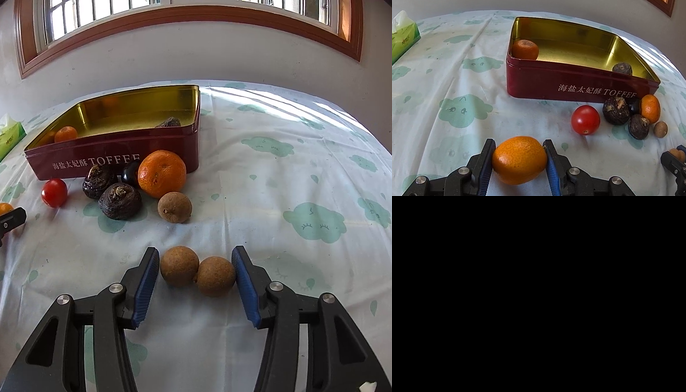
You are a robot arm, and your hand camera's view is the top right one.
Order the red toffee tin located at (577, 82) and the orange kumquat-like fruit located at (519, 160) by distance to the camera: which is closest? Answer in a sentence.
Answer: Comparing how far the red toffee tin located at (577, 82) and the orange kumquat-like fruit located at (519, 160) are from the camera, the nearer is the orange kumquat-like fruit.
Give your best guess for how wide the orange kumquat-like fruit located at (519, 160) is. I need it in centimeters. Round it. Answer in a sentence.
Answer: In reality, the orange kumquat-like fruit located at (519, 160) is 4 centimeters wide.
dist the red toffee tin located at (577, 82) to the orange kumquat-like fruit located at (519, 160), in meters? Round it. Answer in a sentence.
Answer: Taking depth into account, the red toffee tin located at (577, 82) and the orange kumquat-like fruit located at (519, 160) are 0.11 meters apart.
